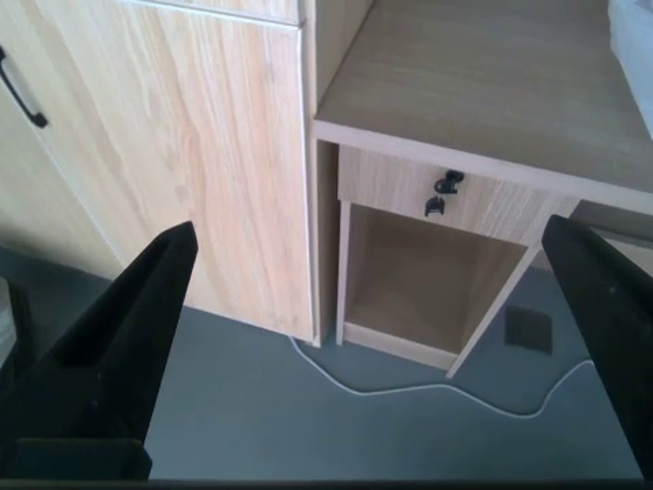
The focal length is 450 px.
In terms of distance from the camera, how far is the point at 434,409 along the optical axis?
1.029 meters

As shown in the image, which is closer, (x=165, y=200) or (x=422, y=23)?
(x=422, y=23)

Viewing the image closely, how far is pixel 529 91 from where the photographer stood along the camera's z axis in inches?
22.38

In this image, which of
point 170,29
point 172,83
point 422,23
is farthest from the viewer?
point 422,23

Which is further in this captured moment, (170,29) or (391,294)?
(391,294)

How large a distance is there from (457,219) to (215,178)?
34.4 cm

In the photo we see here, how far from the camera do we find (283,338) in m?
1.115

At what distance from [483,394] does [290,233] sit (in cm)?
66.2

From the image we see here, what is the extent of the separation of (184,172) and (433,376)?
2.453 ft

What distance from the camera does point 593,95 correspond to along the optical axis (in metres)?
0.566

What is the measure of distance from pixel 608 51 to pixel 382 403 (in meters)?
0.796

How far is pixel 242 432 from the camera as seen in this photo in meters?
0.983

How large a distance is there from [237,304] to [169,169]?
383mm

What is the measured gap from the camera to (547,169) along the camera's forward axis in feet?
1.605

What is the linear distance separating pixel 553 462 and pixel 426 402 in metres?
0.292

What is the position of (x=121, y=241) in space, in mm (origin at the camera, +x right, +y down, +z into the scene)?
(-402, -6, 892)

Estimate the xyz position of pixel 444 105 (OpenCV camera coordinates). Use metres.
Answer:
(0.143, -0.167, 0.548)

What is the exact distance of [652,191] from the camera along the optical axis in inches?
18.72

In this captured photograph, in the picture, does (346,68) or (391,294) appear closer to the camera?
(346,68)

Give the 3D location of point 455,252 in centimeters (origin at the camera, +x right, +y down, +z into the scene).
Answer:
(31.9, 2.0, 111.4)

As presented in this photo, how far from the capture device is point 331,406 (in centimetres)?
102.3

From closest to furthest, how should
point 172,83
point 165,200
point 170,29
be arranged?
point 170,29 < point 172,83 < point 165,200

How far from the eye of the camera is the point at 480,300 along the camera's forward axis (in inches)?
34.60
